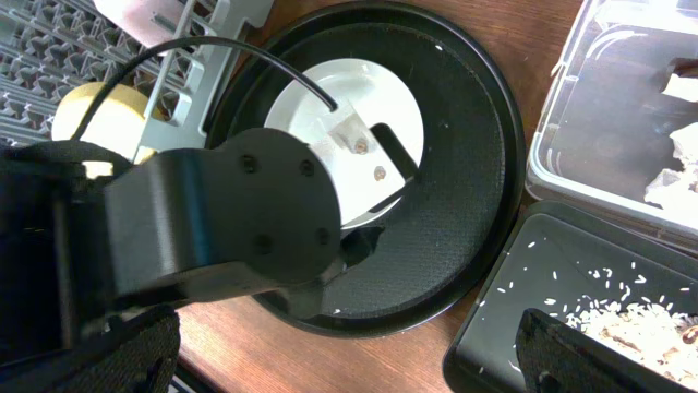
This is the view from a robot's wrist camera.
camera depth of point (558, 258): 0.322 m
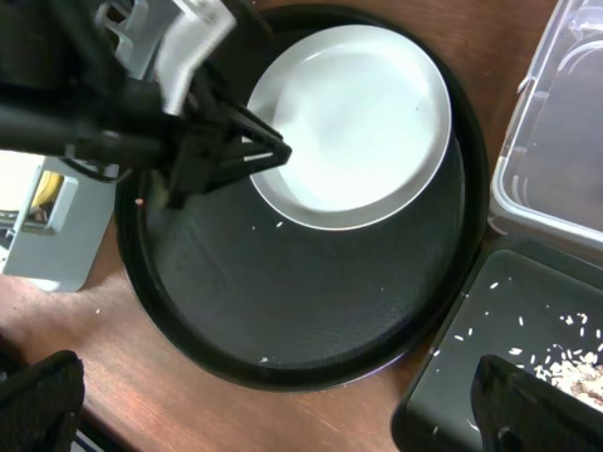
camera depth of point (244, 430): 0.387 m
